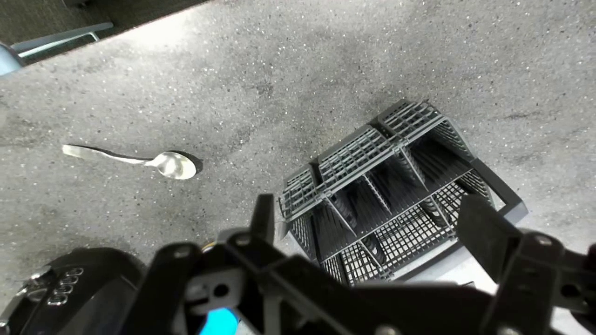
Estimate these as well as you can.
> I need the actual distance from the point at x=233, y=171 to the point at x=222, y=253, not the on-screen one. [metres]
Estimated: 0.377 m.
> Depth estimate for the point at x=10, y=297, please. [metres]
0.533 m or so.
> Compute the depth of the point at x=136, y=281 in camera coordinates. [metres]
Estimated at 0.513 m.
